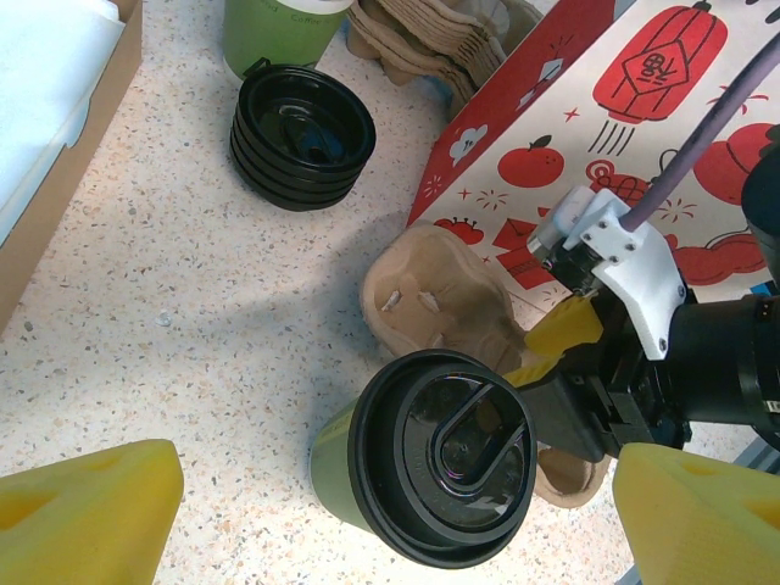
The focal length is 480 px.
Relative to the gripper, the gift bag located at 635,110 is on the right.
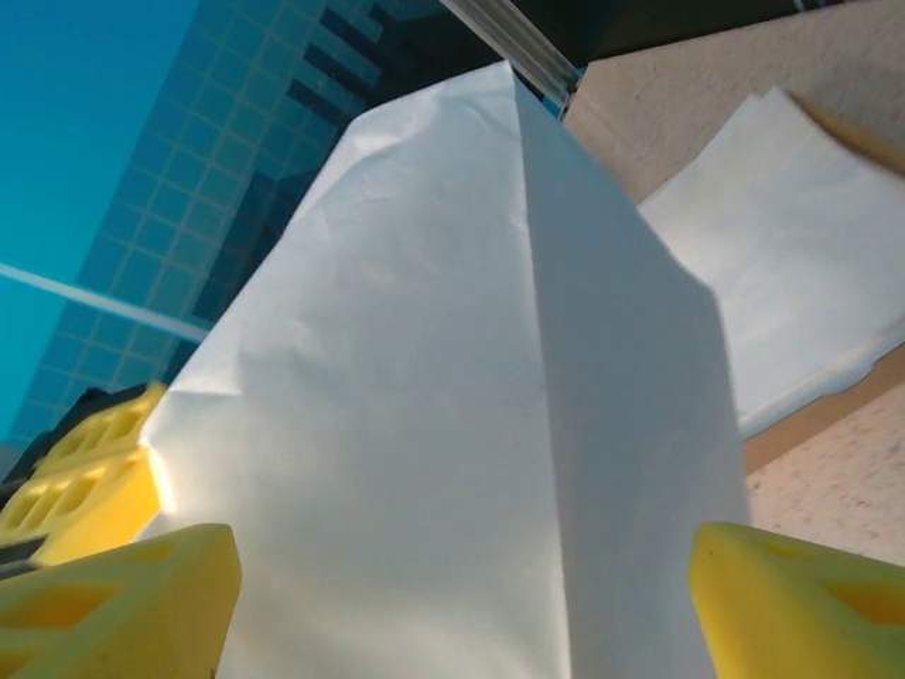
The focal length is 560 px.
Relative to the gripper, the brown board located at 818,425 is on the right.
